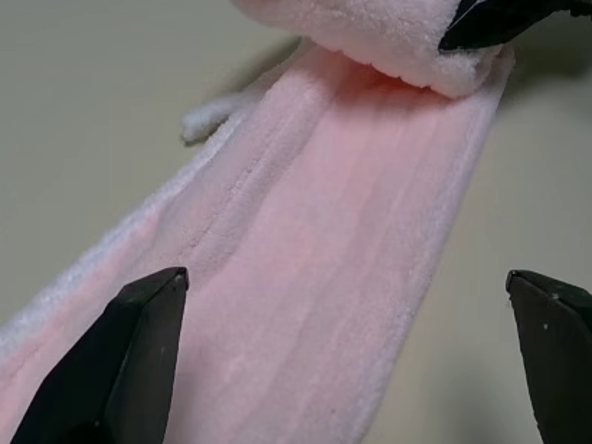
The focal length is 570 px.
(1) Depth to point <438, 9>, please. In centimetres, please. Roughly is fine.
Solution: 21 centimetres, roughly.
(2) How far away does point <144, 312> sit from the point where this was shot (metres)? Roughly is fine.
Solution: 0.10 metres or so.
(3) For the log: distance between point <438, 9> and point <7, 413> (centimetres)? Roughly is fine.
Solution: It's about 19 centimetres.
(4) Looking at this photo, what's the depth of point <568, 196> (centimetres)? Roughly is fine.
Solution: Around 20 centimetres.
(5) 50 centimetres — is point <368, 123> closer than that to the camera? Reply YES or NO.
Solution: YES
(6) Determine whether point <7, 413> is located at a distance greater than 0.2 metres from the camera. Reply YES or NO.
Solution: NO
